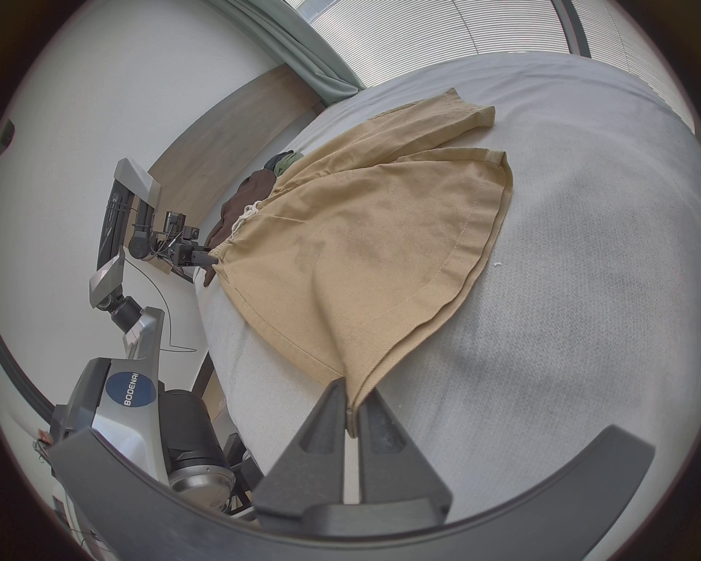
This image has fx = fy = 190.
Prompt: So how far away from us is the surface at (202, 354) in this picture?
A. 98.8 cm
B. 48.5 cm
Response: A

Prompt: Between the surface at (497, 136) and the surface at (443, 395), which is further from where the shot was taken?
A. the surface at (497, 136)
B. the surface at (443, 395)
Response: A

Prompt: Could you tell me how far apart the surface at (247, 198) and the surface at (302, 330) really are?
A. 37.7 cm
B. 53.5 cm
C. 75.8 cm
D. 107.5 cm
Response: B

